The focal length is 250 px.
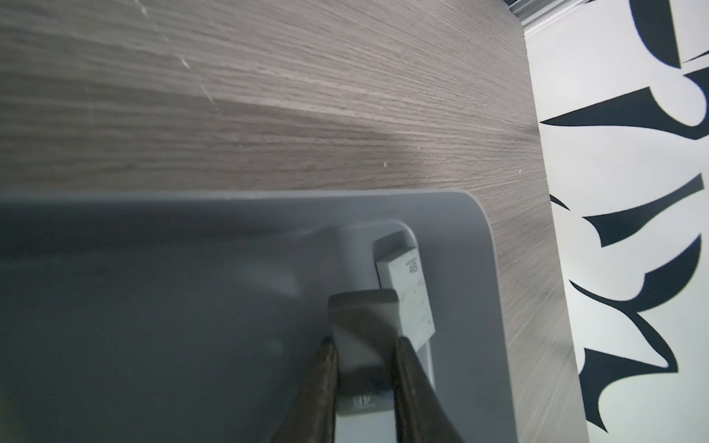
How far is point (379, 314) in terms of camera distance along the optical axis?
0.271ft

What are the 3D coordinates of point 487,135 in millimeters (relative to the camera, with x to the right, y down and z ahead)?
(120, -69, 235)

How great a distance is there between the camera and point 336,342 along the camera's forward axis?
0.269 feet

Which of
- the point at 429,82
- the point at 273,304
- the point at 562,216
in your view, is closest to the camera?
the point at 273,304

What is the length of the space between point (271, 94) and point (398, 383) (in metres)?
0.108

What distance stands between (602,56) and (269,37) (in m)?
0.461

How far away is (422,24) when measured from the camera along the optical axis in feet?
0.596

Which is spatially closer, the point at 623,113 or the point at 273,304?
the point at 273,304

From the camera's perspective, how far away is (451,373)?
0.133 meters

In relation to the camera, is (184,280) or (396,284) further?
(396,284)

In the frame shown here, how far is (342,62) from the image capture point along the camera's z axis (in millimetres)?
126

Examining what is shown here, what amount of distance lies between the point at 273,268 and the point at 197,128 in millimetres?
51

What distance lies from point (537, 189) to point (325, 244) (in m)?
0.328

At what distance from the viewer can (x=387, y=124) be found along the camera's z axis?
0.144m

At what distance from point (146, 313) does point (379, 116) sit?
127 mm

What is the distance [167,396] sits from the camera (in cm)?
6.9

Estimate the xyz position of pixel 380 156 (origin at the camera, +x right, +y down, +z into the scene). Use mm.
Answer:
(11, -30, 137)

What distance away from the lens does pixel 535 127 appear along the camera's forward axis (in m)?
0.344

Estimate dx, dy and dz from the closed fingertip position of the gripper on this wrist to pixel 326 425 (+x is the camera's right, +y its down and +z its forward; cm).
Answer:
(-0.9, 0.1, -3.1)

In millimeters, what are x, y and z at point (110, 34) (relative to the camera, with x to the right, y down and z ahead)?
(-72, -48, 70)

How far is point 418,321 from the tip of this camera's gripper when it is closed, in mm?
41

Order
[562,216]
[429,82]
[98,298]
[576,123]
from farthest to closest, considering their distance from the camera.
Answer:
[562,216]
[576,123]
[429,82]
[98,298]

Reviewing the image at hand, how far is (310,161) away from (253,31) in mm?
51

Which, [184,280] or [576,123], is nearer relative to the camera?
[184,280]

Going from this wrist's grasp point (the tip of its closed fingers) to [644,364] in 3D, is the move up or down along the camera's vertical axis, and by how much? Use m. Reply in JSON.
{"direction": "down", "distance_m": 0.147}

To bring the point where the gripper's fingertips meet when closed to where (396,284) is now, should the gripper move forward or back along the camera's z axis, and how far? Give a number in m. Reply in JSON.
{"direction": "forward", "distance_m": 0.021}

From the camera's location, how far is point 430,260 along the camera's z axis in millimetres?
136
